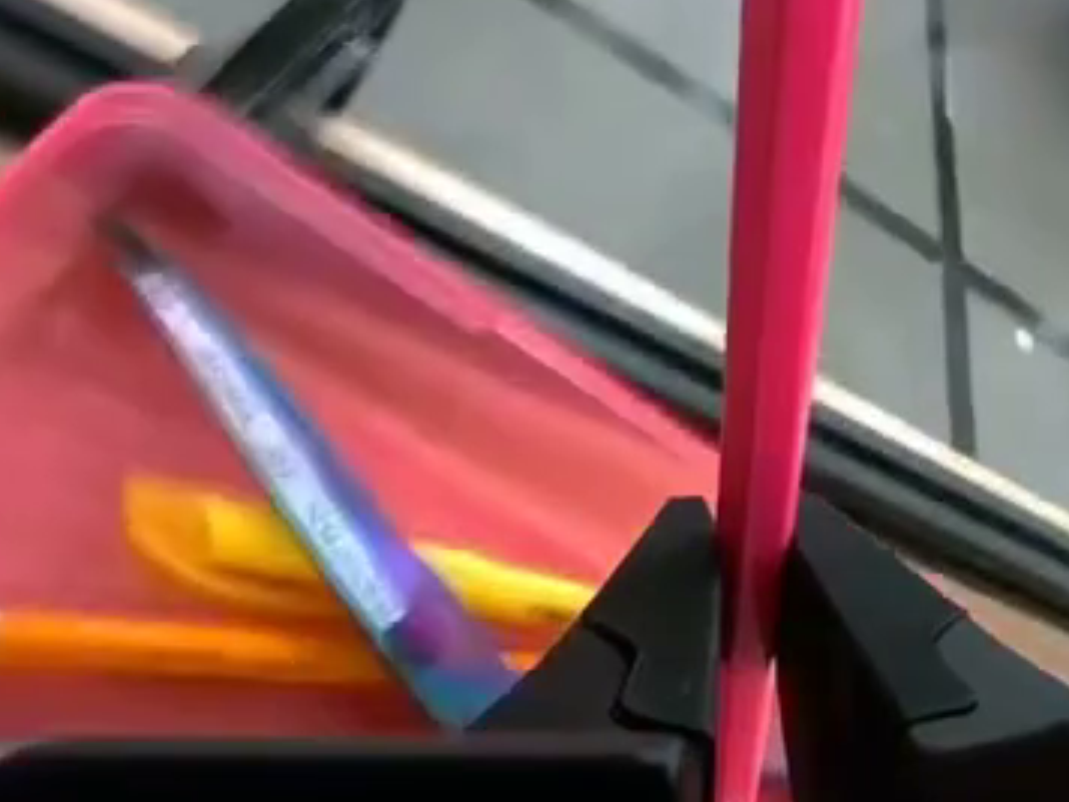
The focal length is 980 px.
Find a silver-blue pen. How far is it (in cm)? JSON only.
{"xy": [280, 443], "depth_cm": 16.4}
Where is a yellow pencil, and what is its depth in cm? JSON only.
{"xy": [244, 539], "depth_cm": 15.7}
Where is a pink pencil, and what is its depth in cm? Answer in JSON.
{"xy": [791, 187], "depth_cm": 7.1}
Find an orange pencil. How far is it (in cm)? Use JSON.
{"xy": [52, 638], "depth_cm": 13.5}
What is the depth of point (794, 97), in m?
0.07
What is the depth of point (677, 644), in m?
0.07
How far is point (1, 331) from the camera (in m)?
0.15
